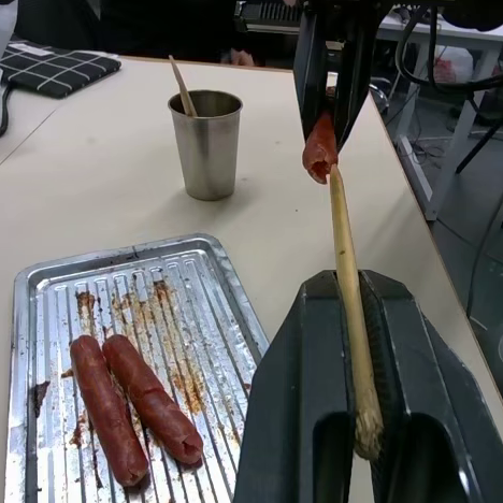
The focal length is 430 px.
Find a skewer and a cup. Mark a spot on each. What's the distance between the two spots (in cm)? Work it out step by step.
Skewer: at (346, 260), depth: about 9.7 cm
Cup: at (206, 142), depth: about 36.4 cm
Offset in the image plane: about 13.9 cm
Depth offset = 36.4 - 9.7 = 26.7 cm
Straight-line distance = sqrt(offset in the image plane^2 + depth offset^2) = sqrt(13.9^2 + 26.7^2) = 30.1 cm
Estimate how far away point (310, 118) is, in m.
0.18
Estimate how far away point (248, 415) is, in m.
0.06
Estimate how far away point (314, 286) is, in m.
0.08
